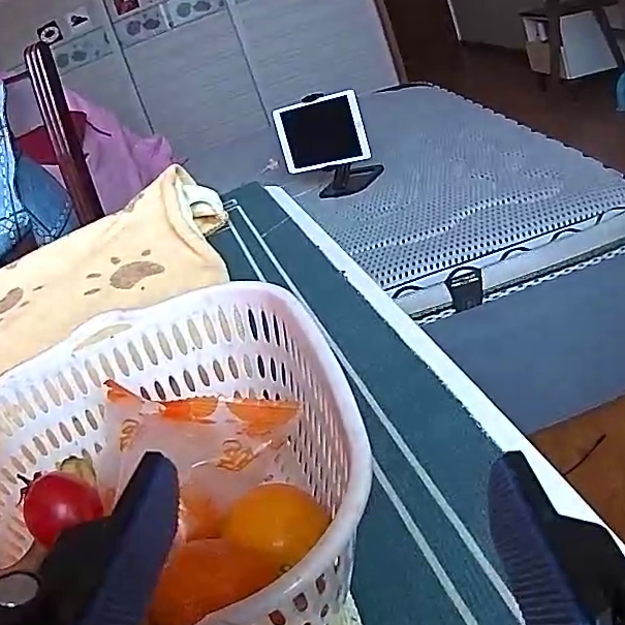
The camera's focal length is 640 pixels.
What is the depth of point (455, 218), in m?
1.202
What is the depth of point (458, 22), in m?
4.947
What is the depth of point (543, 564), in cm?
8.4
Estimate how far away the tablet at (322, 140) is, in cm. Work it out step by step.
Physical size ≈ 17.9 cm
Edge pixels: (312, 97), (329, 169)
Size in the image = √((329 − 312)² + (169 − 97)²) = 74 px
Depth = focal length × physical size / size in the image = 640 × 17.9 / 74 = 154.8 cm
